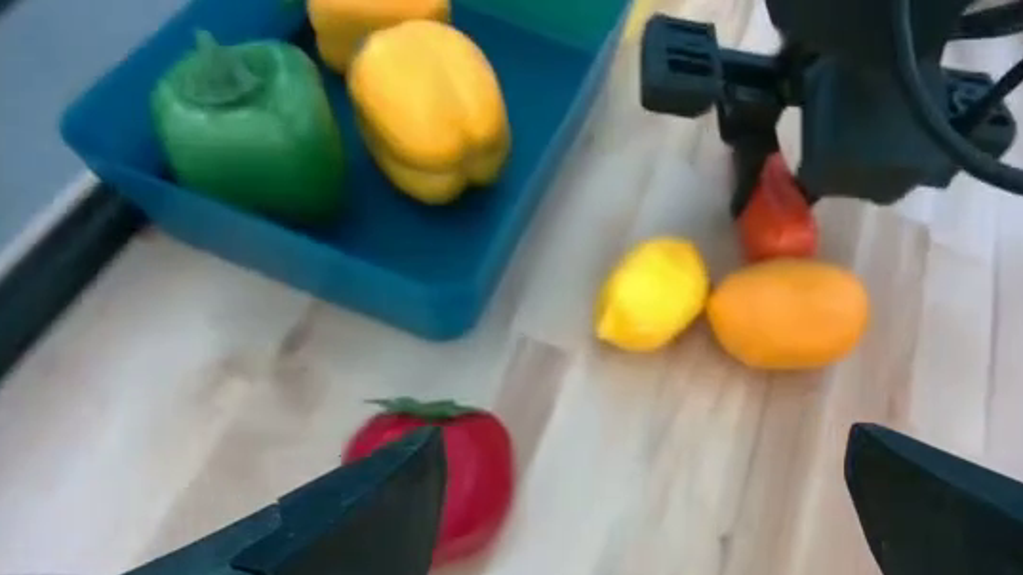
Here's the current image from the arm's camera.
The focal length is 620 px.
Sweeping the yellow lemon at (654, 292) away from the yellow pepper at (421, 77) means moving it which way in the image, left or right? Right.
Turning the image 90 degrees clockwise, in which half would the orange fruit at (789, 303) land, top or bottom? Bottom.
Facing the camera, which way do I nudge the red toy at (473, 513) so it gets nearer the green pepper at (244, 120), my right or left? Right.
Where would you grab the orange fruit at (789, 303), its right or left side, to pull it out toward the nearest side edge of the image? Right.
Is the green pepper at (244, 120) closest to the right or left edge of the photo? Left.
